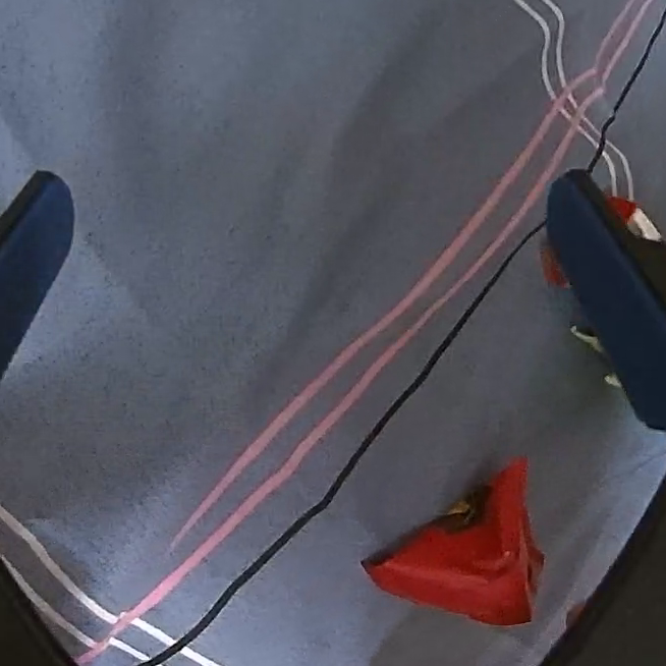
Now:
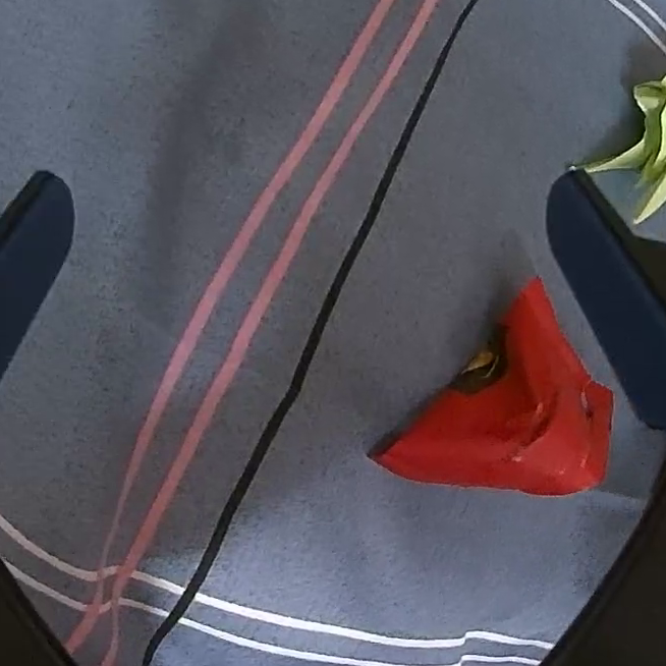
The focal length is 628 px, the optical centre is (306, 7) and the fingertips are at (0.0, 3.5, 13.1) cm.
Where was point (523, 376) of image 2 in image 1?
[497, 529]
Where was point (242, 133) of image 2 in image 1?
[355, 291]
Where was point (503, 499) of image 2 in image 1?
[453, 620]
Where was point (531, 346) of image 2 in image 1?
[506, 508]
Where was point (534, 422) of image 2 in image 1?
[497, 566]
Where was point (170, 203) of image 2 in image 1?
[291, 338]
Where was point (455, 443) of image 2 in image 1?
[429, 568]
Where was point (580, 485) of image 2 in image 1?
[516, 621]
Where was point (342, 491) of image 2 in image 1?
[329, 587]
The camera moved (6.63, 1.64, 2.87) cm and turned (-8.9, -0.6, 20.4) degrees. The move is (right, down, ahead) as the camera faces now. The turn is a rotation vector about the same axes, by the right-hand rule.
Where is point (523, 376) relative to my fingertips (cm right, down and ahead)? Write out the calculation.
Match in image 1: (497, 529)
Lens distortion: too large to triangulate
Depth ~ 17.0 cm
Right of the camera ~ 7.1 cm
Down from the camera ~ 12.0 cm
From the fingertips = (right, down, depth) - fingertips = (7.1, 12.0, 17.0) - (0.0, 3.5, 13.1) = (7.1, 8.5, 3.9) cm
Between the fingers? no
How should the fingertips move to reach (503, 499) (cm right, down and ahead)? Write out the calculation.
Match in image 1: (453, 620)
Lens distortion: too large to triangulate
Depth ~ 17.2 cm
Right of the camera ~ 7.4 cm
Down from the camera ~ 18.4 cm
From the fingertips = (right, down, depth) - fingertips = (7.4, 18.4, 17.2) - (0.0, 3.5, 13.1) = (7.4, 14.9, 4.1) cm
Between the fingers? no
